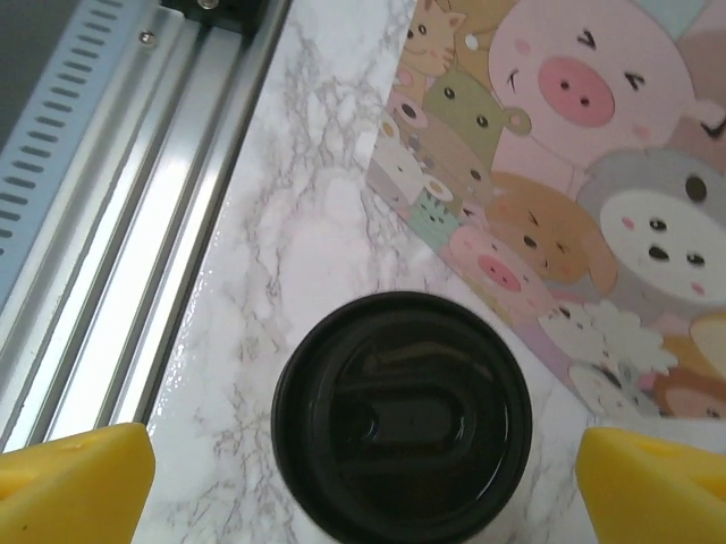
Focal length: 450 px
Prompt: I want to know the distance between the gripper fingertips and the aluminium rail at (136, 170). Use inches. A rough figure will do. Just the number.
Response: 10

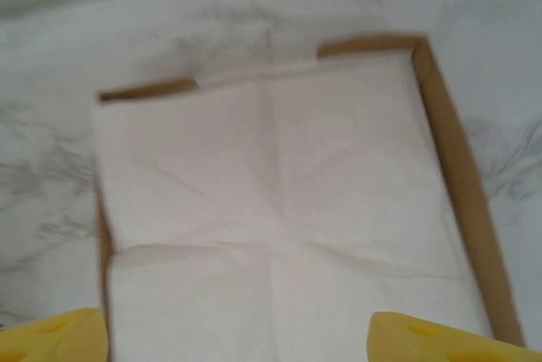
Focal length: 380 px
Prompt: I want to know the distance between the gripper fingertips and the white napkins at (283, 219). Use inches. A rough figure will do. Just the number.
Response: 5

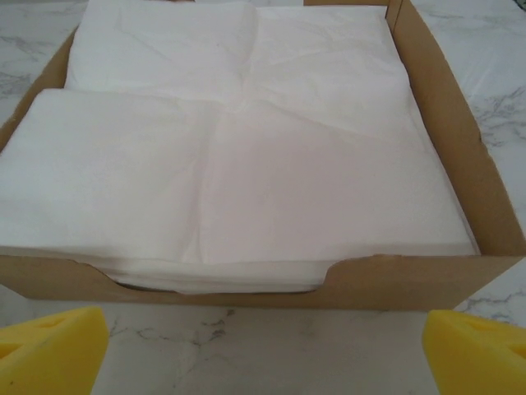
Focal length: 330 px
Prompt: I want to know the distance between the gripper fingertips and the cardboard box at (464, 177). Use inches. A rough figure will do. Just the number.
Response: 4

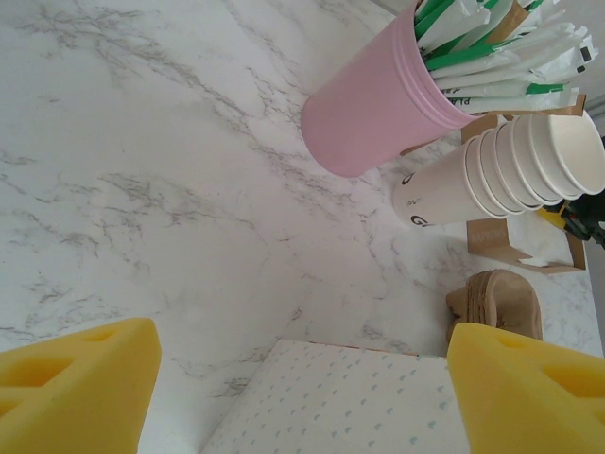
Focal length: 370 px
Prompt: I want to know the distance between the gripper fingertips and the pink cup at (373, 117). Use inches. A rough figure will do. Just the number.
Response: 11

